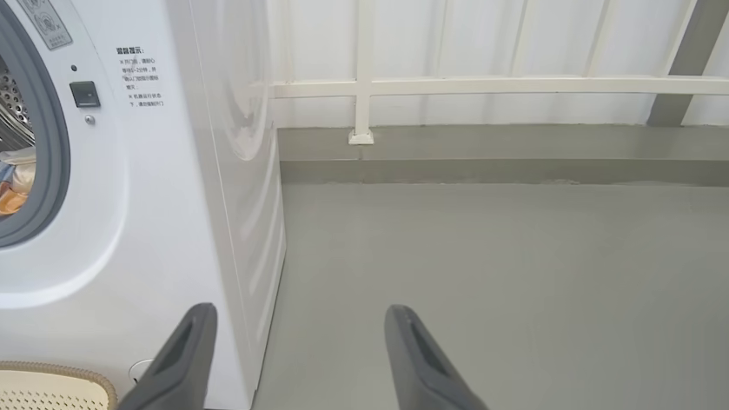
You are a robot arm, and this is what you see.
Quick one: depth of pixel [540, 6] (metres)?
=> 1.093 m.
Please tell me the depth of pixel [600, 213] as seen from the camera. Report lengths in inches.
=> 39.0 in.
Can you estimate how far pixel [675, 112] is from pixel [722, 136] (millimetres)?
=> 140 mm.
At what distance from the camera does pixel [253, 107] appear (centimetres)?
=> 54.2 cm.
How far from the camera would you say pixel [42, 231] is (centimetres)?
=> 39.8 cm.
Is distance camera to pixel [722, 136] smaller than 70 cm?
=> No.
